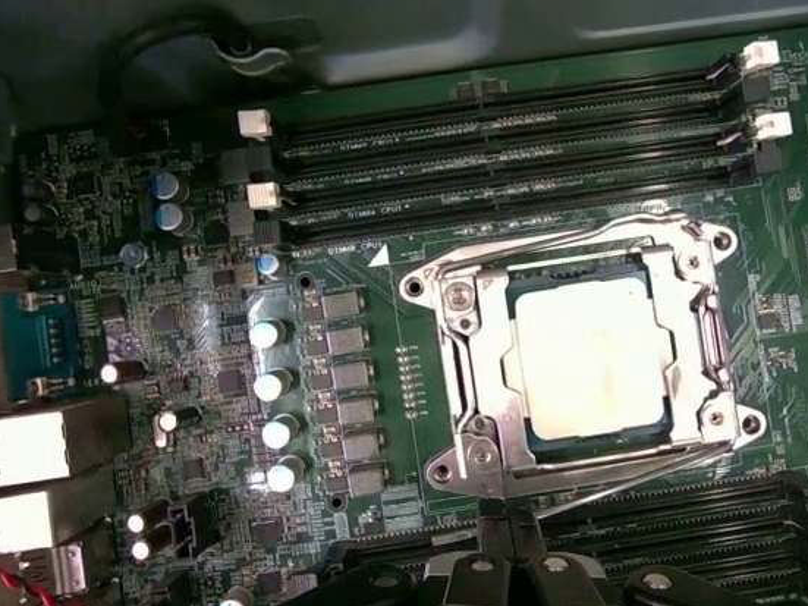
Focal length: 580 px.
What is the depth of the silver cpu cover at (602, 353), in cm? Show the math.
True span ≈ 8.3 cm
Edges: (445, 378), (725, 335)
Span in pixels = sqrt((725 - 445)^2 + (378 - 335)^2) = 283 px
Depth = focal length * true span / span in pixels = 580 * 8.3 / 283 = 17.0 cm
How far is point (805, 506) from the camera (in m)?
0.166
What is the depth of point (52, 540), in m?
0.144
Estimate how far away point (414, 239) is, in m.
0.174
